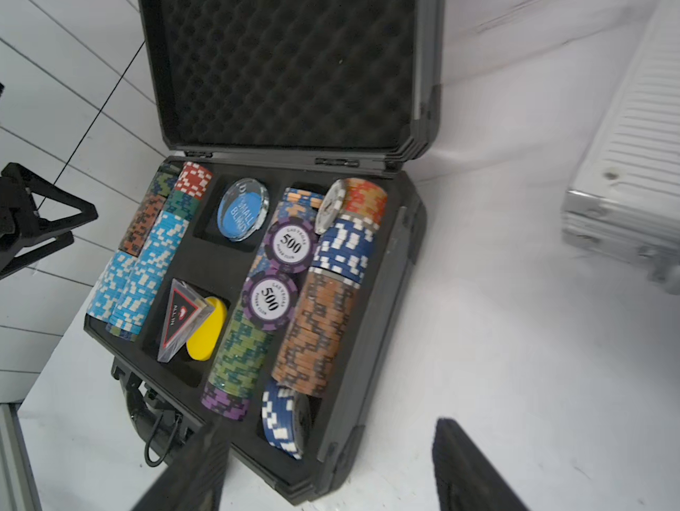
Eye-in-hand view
### Determine the lateral and vertical displacement of the end effector required to align it with the black case seen at x=269, y=1 in the tool frame. (in centimetres) Round it. Reply in plain English.
I'd say 5 cm to the left and 12 cm up.

### What's the camera depth reading for the black case seen at x=269, y=1 in centimetres? Round it. Reply in plain English.
It's roughly 31 cm from the lens.

